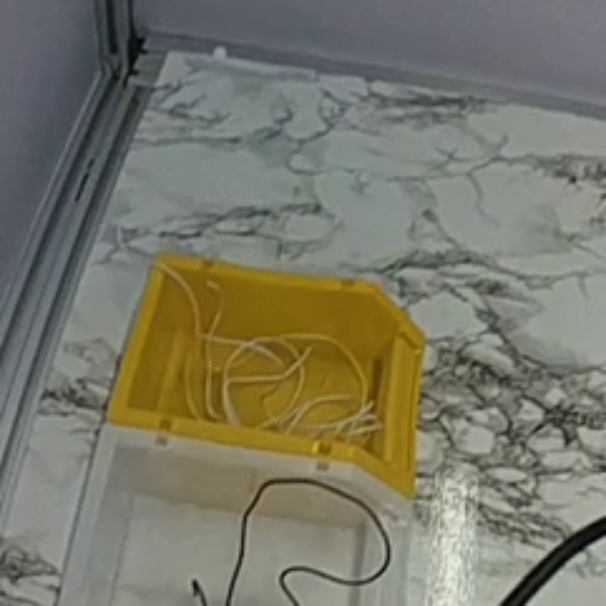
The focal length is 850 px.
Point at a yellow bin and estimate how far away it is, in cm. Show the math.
Position in the image: (282, 363)
Opposite edges: (134, 327), (417, 396)
Size in pixels = sqrt((417 - 134)**2 + (396 - 327)**2) = 291 px
True size ~ 18.1 cm
Distance = focal length * true size / size in pixels = 850 * 18.1 / 291 = 52.9 cm
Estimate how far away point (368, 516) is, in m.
0.472
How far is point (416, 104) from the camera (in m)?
0.751
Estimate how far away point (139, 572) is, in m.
0.454
